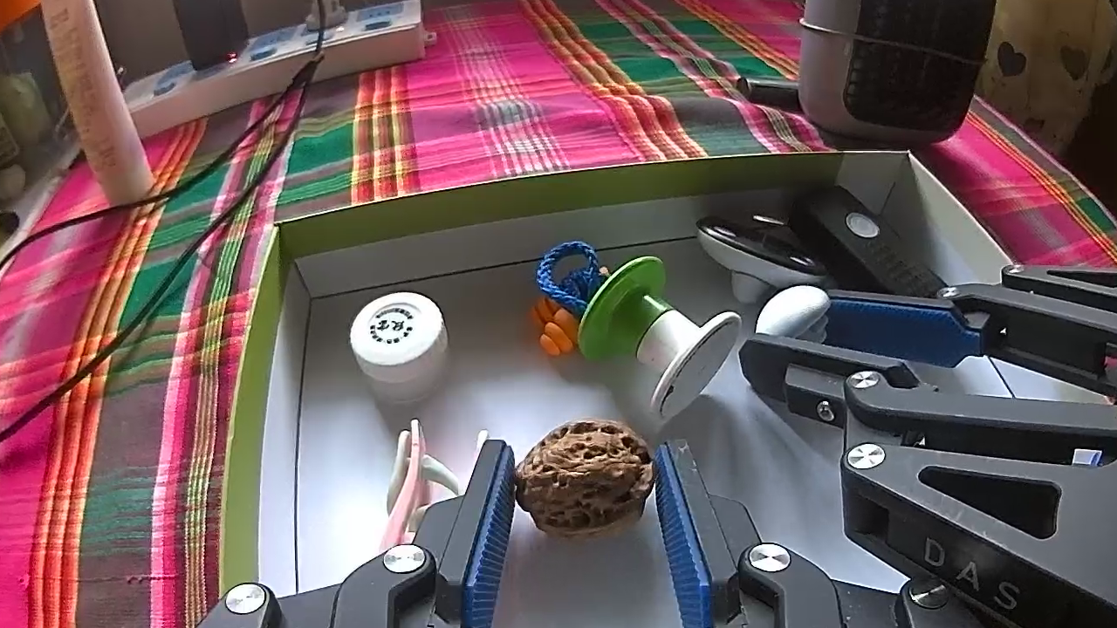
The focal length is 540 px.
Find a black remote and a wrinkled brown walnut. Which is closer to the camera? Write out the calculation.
Black remote: pixel (833, 224), depth ≈ 17.1 cm
Wrinkled brown walnut: pixel (585, 480), depth ≈ 10.2 cm
Depths: 10.2 < 17.1
Answer: wrinkled brown walnut
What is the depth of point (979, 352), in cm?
11.3
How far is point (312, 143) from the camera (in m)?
0.240
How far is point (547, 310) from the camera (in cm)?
15.8
